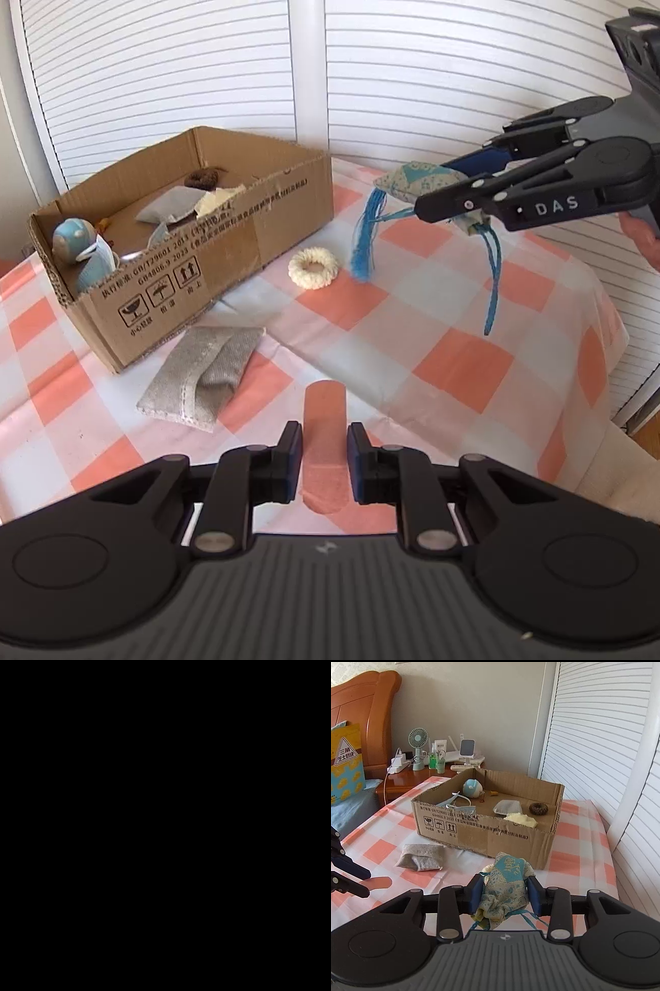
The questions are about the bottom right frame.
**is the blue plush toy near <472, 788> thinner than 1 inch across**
nope

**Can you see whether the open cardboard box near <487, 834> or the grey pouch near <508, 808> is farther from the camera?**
grey pouch

